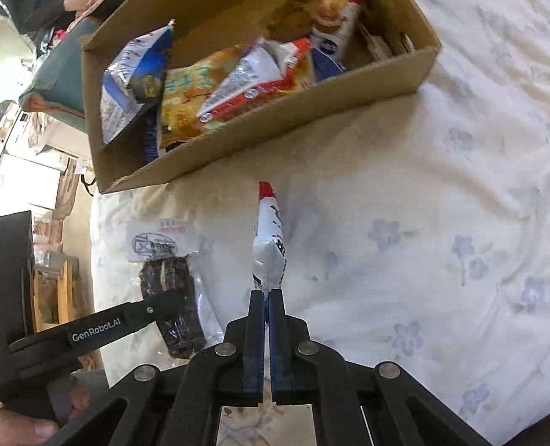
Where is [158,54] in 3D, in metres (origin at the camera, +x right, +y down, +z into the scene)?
(-0.103, -0.153, 0.181)

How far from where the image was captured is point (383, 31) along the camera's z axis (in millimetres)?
166

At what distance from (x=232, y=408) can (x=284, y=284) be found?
0.118m

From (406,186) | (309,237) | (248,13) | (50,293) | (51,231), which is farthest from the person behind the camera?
(51,231)

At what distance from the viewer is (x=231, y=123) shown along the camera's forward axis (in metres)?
0.145

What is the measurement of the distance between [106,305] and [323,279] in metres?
0.302

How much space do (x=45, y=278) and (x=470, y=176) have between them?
1958mm

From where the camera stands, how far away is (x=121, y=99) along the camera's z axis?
0.180m

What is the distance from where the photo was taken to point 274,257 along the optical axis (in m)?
0.126

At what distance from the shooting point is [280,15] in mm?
145

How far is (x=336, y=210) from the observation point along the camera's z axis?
0.606 ft

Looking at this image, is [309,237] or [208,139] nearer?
[208,139]

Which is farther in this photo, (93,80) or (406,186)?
(93,80)

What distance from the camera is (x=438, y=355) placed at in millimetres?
124

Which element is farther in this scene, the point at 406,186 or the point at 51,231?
the point at 51,231

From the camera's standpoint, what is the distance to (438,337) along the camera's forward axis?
0.419 ft

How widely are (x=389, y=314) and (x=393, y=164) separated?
4.06 inches

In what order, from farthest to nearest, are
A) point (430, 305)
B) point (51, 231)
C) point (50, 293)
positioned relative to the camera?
point (51, 231)
point (50, 293)
point (430, 305)

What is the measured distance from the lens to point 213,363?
68 mm

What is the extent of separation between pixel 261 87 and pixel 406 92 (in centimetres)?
11.7

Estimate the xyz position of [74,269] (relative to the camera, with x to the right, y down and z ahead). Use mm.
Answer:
(-1296, 290, 1301)

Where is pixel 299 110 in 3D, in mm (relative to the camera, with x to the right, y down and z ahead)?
(16, -74, 159)

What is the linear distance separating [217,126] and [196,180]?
11.2 cm
